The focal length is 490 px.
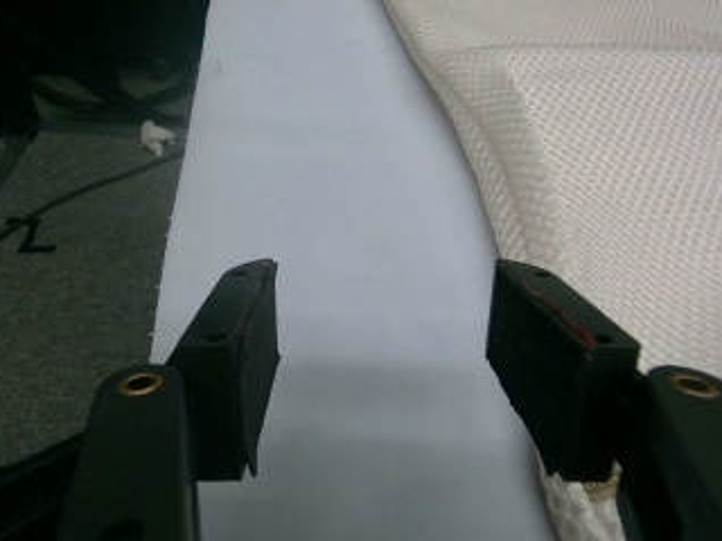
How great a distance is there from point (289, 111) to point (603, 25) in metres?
0.219

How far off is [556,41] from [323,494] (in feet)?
0.913

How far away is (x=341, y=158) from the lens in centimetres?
19.2

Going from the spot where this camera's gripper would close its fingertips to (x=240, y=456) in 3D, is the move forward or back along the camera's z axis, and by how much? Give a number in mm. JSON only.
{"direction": "back", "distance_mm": 43}

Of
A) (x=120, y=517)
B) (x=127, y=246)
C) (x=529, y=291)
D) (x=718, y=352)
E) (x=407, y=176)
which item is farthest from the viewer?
(x=127, y=246)

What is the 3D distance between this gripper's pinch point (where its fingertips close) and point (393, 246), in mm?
55

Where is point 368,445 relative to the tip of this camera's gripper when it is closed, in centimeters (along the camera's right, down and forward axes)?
(-0.2, 3.6, 0.8)

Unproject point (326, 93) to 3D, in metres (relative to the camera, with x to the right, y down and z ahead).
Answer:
(-0.016, -0.080, 0.220)

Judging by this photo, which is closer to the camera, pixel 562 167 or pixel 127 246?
pixel 562 167

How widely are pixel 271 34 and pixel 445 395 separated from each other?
0.678 ft

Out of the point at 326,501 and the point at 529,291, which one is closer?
the point at 529,291

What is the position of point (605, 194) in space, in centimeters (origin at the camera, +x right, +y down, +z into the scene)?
(9.6, -3.0, 19.7)

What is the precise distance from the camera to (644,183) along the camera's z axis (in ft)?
0.668

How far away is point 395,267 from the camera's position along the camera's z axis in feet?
0.525

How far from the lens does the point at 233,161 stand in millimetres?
184

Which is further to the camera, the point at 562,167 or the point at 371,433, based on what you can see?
the point at 562,167

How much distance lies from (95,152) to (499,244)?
113.6 centimetres

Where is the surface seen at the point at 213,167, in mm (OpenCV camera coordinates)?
(-55, -38, 180)

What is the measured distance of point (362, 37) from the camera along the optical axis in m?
0.260

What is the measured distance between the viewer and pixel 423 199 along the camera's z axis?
0.183 metres

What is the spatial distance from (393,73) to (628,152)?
11.1 centimetres

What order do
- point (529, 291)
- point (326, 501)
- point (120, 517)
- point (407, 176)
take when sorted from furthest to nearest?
1. point (407, 176)
2. point (326, 501)
3. point (529, 291)
4. point (120, 517)

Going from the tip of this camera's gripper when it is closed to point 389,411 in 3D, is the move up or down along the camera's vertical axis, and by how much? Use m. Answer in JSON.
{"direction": "down", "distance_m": 0.029}

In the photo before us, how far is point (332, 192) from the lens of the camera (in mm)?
179

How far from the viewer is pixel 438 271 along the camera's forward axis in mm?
161

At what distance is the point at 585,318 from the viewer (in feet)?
0.258

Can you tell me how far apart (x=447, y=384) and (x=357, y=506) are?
0.133 ft
